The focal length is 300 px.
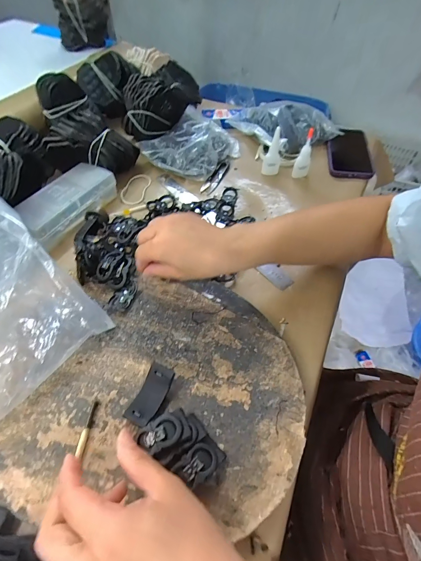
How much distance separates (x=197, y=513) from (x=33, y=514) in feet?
0.50

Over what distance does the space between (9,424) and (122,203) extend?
13.45 inches

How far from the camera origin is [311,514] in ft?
1.09

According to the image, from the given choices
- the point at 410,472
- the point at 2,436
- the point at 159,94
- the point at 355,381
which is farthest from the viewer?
the point at 159,94

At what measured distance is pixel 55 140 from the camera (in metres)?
0.45

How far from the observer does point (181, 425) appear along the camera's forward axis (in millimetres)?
270

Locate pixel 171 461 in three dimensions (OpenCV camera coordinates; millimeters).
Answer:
(-34, 157, 259)

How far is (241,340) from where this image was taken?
1.136 ft

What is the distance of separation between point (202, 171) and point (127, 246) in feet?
0.65

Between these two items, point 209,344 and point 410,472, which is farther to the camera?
point 209,344

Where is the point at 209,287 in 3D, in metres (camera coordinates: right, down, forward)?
(-0.001, 0.008, 0.390)

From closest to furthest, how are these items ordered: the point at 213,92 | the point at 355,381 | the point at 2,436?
the point at 2,436, the point at 355,381, the point at 213,92

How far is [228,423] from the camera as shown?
293 mm

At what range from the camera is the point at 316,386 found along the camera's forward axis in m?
0.33

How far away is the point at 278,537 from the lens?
0.25 meters

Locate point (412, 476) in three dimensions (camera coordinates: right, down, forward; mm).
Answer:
(152, 148, 225)

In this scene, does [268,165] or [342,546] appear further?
[268,165]

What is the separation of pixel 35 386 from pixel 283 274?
32.5cm

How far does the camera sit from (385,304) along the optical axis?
1053 mm

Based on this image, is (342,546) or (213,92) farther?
(213,92)

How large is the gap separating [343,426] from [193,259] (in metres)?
0.28

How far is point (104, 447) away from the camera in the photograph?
27.9 cm

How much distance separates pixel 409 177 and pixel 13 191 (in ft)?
4.38
